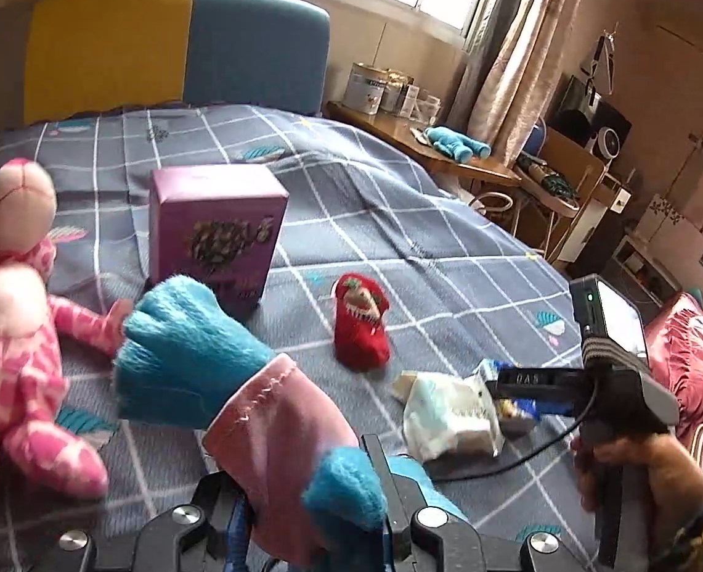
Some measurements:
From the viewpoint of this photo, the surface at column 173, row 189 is 25.3 cm away.
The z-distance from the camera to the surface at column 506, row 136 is 150.7 cm.
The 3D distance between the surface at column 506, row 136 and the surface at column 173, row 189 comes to 162.1 cm.
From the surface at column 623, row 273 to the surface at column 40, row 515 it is 289.9 cm.
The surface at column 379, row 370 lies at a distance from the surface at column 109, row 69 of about 83.6 cm.
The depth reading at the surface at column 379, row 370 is 34.4 cm.
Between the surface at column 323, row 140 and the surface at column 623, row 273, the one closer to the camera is the surface at column 323, row 140.
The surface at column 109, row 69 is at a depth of 61.3 cm.
